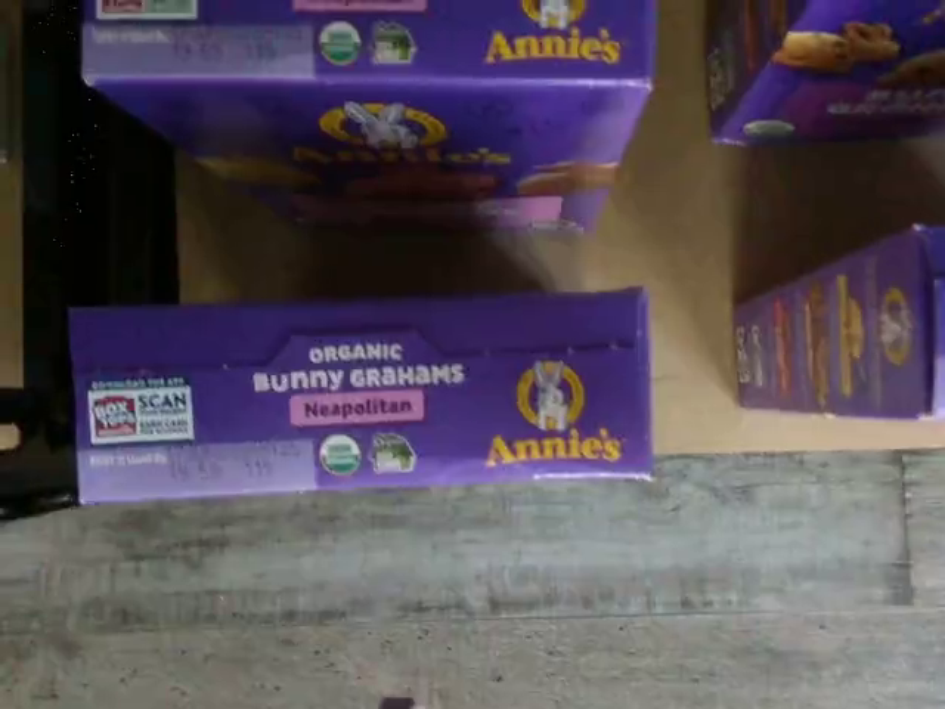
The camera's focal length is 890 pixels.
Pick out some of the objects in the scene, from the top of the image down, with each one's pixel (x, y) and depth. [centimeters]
- purple cracker box: [778, 70]; 31.3 cm
- purple cracker box: [486, 114]; 23.1 cm
- purple cracker box: [863, 334]; 24.3 cm
- purple cracker box: [186, 401]; 21.0 cm

